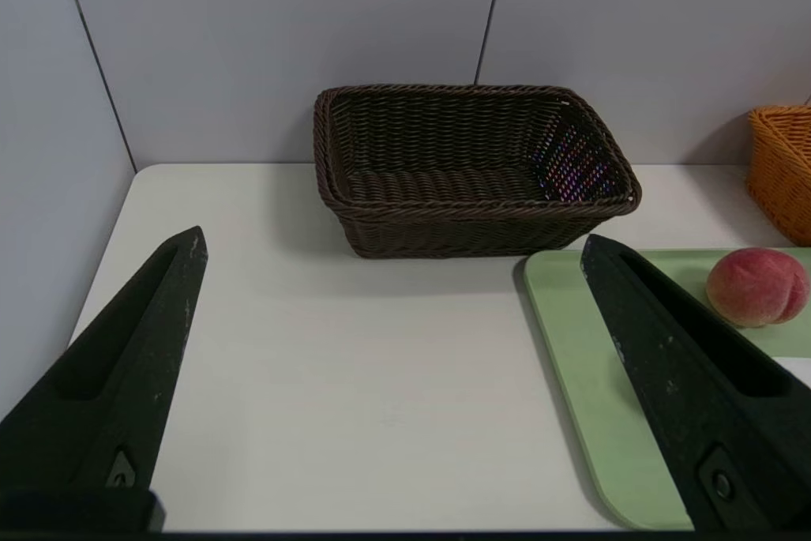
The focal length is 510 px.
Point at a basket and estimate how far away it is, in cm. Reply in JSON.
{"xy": [475, 170], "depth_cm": 61.2}
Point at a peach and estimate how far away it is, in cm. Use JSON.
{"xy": [760, 283], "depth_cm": 43.7}
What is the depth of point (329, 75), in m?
0.550
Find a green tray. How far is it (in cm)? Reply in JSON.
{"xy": [633, 482], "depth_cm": 37.7}
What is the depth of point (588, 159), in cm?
52.2
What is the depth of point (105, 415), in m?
0.071
